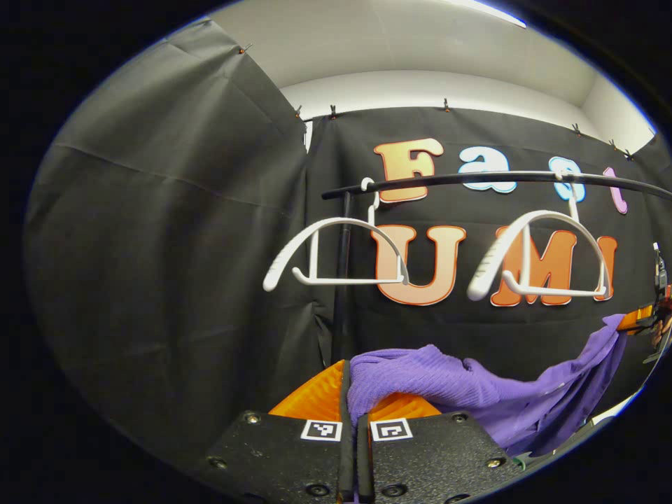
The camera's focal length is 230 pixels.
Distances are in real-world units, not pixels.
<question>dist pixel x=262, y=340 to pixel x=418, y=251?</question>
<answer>Roughly 60.8 cm</answer>
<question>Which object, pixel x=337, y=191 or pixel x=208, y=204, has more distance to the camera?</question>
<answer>Pixel x=208, y=204</answer>
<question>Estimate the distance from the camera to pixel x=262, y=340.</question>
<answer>Roughly 60.3 cm</answer>
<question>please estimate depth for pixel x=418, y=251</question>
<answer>Roughly 73.3 cm</answer>
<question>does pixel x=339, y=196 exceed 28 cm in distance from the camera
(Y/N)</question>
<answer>Y</answer>
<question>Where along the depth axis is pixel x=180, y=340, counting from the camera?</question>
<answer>Roughly 35.1 cm</answer>
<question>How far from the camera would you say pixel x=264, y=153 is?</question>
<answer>Roughly 68.3 cm</answer>
